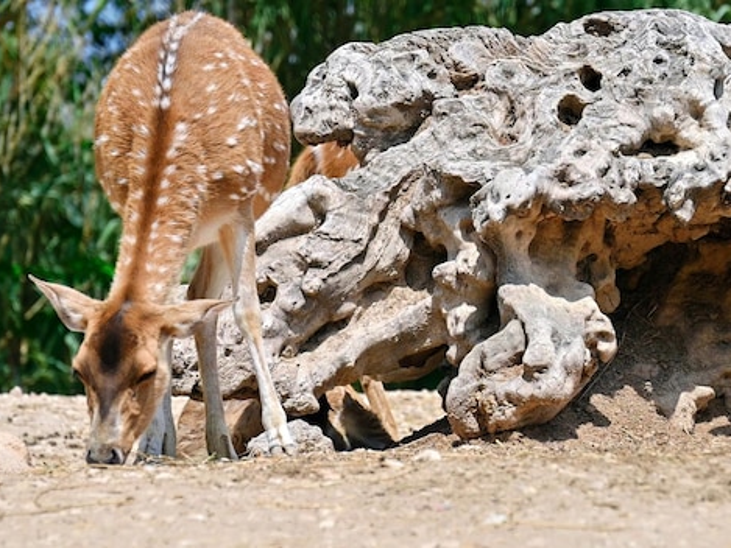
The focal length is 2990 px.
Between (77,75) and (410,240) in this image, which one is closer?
(410,240)

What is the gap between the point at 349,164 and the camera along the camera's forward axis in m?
14.0

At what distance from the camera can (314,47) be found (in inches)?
929

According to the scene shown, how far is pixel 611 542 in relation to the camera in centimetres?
753

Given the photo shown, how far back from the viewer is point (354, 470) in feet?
31.4

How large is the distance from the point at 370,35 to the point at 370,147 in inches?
425

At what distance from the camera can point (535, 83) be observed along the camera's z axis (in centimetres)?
1206

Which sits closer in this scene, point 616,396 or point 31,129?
point 616,396

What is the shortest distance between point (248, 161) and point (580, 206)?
1945mm

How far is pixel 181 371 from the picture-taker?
41.7ft

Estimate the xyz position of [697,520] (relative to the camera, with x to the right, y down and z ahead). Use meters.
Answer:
(0.88, 0.66, 7.94)

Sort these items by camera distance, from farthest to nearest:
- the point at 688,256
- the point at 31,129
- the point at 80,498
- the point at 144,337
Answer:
the point at 31,129 > the point at 688,256 > the point at 144,337 > the point at 80,498

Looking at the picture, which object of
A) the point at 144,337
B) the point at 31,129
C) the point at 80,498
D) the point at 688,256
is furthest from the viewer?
the point at 31,129

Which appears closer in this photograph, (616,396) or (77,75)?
(616,396)

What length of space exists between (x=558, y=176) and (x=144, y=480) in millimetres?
2339

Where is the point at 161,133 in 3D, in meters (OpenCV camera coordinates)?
(-0.80, -0.55, 11.72)

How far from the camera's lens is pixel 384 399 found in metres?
14.6

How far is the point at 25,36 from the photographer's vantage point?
75.0ft

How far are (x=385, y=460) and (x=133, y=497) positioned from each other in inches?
53.3

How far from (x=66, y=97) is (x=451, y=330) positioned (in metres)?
12.4

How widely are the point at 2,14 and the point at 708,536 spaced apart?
15.3 metres

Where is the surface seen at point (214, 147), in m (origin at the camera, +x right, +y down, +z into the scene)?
(-0.61, -0.51, 12.09)

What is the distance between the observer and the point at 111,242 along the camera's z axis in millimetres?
22818
